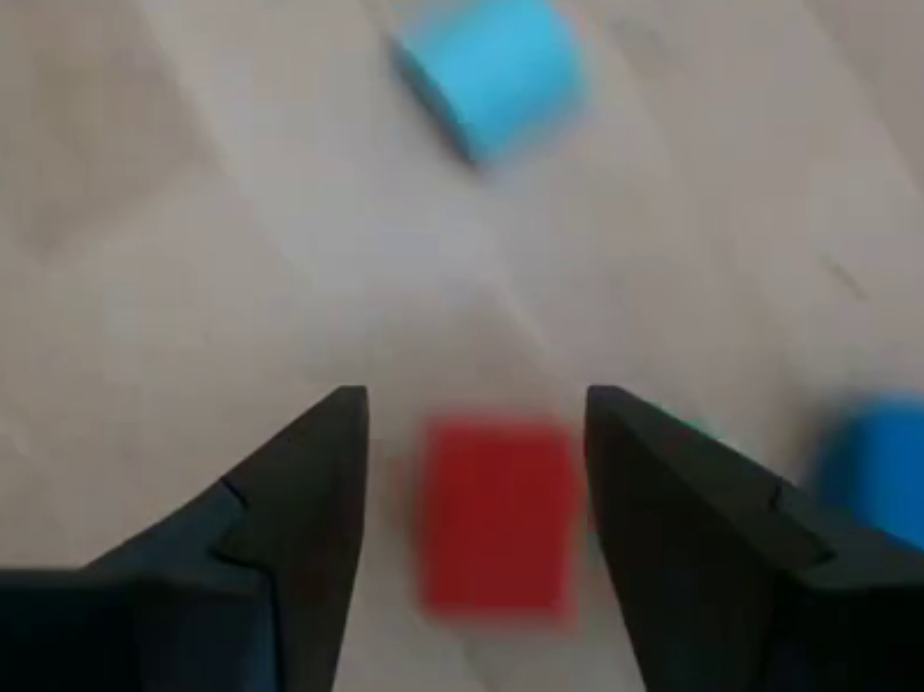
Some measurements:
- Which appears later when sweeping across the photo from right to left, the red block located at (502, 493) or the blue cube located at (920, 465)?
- The red block.
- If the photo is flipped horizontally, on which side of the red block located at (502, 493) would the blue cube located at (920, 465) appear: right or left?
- Left.
